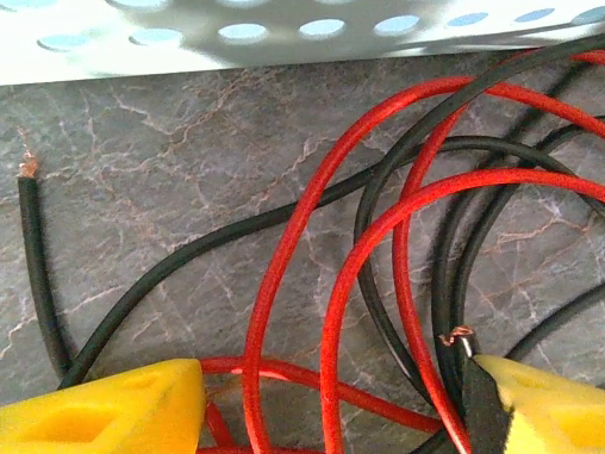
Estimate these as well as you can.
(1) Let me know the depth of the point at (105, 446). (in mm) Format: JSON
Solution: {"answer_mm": 64}
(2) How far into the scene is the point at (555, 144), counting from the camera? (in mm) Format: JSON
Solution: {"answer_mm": 113}
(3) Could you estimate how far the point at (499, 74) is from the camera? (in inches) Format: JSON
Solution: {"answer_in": 3.8}
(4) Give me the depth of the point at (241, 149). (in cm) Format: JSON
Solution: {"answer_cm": 10.4}
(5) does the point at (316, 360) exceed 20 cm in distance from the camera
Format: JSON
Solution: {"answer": false}
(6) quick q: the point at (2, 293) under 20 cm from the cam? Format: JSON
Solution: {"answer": true}
